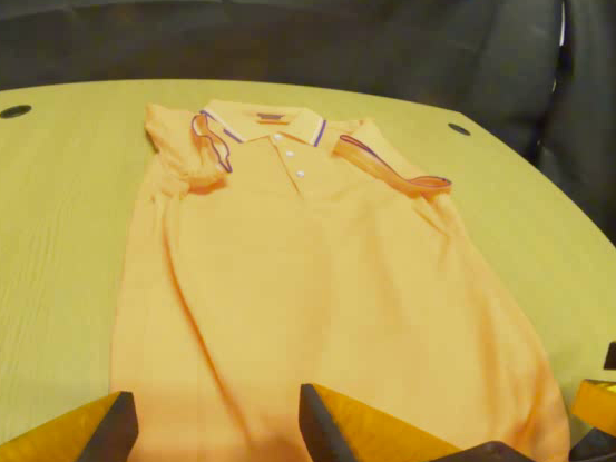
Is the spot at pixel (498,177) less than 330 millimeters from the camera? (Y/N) N
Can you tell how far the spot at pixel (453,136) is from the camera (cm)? I'd say 69 centimeters.
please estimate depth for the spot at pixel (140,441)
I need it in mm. The depth is 141 millimeters.
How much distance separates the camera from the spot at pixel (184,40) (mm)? The camera is 601 millimeters from the spot at pixel (184,40).
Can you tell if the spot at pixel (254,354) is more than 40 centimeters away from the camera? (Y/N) N
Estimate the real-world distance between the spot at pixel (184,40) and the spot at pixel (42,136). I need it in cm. It's about 40 centimeters.
